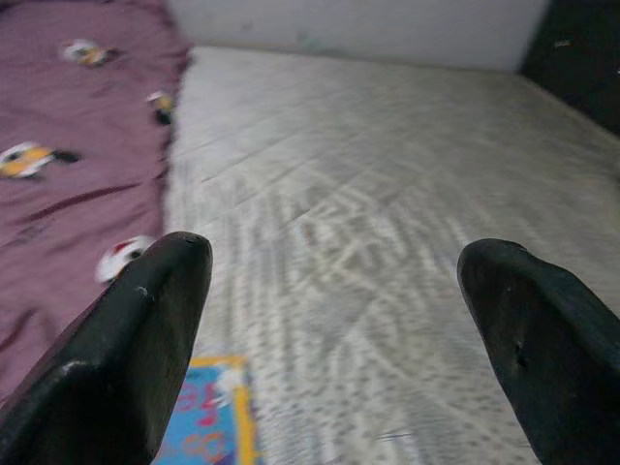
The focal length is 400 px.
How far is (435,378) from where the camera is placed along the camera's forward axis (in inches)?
18.24

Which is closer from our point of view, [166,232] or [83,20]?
[166,232]

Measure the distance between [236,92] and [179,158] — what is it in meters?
0.340

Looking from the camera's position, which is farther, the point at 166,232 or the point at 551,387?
the point at 166,232

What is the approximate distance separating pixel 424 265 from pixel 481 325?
0.536m

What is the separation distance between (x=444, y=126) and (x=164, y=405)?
42.05 inches

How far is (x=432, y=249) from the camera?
0.642 meters

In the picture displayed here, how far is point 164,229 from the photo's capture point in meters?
0.588

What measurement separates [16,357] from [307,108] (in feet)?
2.603

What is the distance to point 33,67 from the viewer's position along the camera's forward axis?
2.865 ft

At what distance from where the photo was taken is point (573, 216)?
2.585ft

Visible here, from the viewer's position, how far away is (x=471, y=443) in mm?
411

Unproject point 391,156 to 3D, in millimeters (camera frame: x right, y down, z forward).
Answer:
(172, -166, 864)

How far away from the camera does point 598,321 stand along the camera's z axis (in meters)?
0.063

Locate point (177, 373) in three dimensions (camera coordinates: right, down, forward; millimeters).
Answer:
(-28, 30, 83)

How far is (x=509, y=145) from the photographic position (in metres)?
0.996

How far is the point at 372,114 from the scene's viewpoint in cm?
101.6

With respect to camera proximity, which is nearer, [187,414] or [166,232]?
[187,414]

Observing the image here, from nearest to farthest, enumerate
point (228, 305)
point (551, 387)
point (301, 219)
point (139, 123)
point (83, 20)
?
point (551, 387)
point (228, 305)
point (301, 219)
point (139, 123)
point (83, 20)

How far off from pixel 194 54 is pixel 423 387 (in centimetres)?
110.8

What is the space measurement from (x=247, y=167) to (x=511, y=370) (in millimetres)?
712

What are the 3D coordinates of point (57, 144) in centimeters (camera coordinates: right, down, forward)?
(-45.0, -15.5, 69.3)

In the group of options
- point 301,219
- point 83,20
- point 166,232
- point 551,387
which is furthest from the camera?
point 83,20
